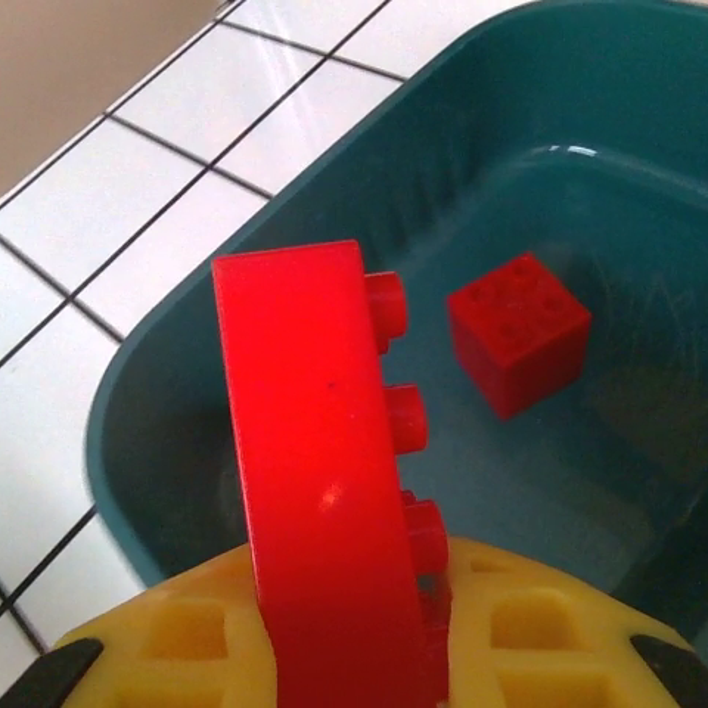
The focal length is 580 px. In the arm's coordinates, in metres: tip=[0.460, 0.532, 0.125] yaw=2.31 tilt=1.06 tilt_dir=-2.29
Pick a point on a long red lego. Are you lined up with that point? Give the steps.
Long red lego: pixel (317, 472)
Going straight down, the gripper lands at: (359, 575)
Error right in the picture ~ 0.001 m
Error up in the picture ~ 0.004 m
Picture right, in the arm's axes = (cos(yaw), sin(yaw)) = (cos(2.31), sin(2.31)) = (-0.674, 0.739)
Picture up, in the arm's axes = (-sin(yaw), cos(yaw)) = (-0.739, -0.674)
Move = error right * picture right + error up * picture up = 0.001 * (-0.674, 0.739) + 0.004 * (-0.739, -0.674) = (-0.004, -0.002) m
Target = tip + move = (0.460, 0.532) + (-0.004, -0.002) = (0.456, 0.530) m
Length of the move = sqrt((-0.004)**2 + (-0.002)**2) = 0.004 m
Lined up (within 0.02 m)? 0.004 < 0.02, so yes
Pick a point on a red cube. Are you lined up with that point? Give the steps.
Red cube: pixel (518, 331)
Going straight down, the gripper lands at: (359, 575)
Error right in the picture ~ 0.039 m
Error up in the picture ~ 0.081 m
Picture right, in the arm's axes = (cos(yaw), sin(yaw)) = (cos(2.31), sin(2.31)) = (-0.674, 0.739)
Picture up, in the arm's axes = (-sin(yaw), cos(yaw)) = (-0.739, -0.674)
Move = error right * picture right + error up * picture up = 0.039 * (-0.674, 0.739) + 0.081 * (-0.739, -0.674) = (-0.086, -0.026) m
Target = tip + move = (0.460, 0.532) + (-0.086, -0.026) = (0.374, 0.506) m
Length of the move = sqrt((-0.086)**2 + (-0.026)**2) = 0.090 m
Lined up (within 0.02 m)? 0.090 >= 0.02, so no
